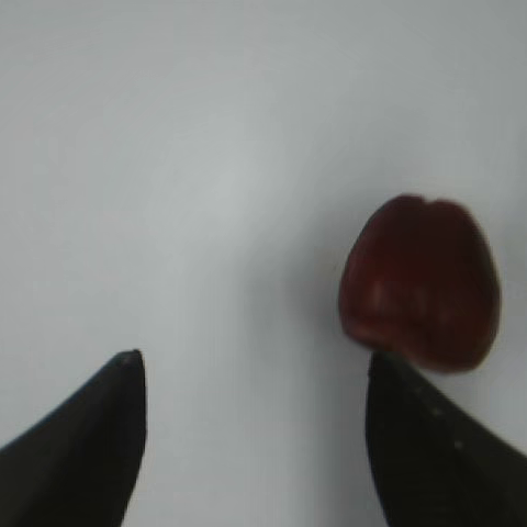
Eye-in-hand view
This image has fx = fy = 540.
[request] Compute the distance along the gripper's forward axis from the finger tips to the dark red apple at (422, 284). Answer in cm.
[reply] Roughly 11.0 centimeters
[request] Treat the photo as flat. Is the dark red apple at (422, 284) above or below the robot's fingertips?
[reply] Above
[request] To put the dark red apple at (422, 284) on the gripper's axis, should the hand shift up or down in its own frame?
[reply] Down
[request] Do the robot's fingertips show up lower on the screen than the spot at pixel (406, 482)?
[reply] No
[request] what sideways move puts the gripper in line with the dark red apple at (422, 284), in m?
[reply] 0.072 meters to the right
